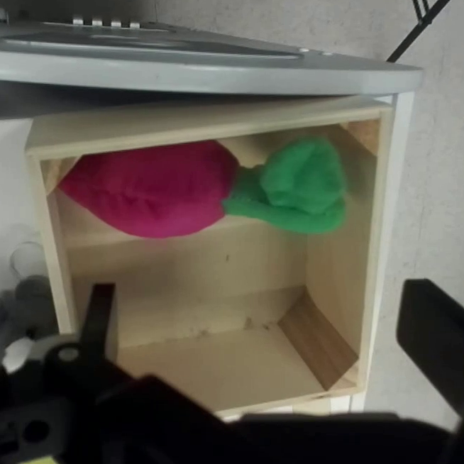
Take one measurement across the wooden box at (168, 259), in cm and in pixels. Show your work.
True size ≈ 13.0 cm
Endpoints: (47, 265), (377, 249)
Size in the image = √((377 − 47)² + (265 − 249)²) = 330 px
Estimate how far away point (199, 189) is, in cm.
19.4
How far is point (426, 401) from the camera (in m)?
1.420
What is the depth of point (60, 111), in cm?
23.9
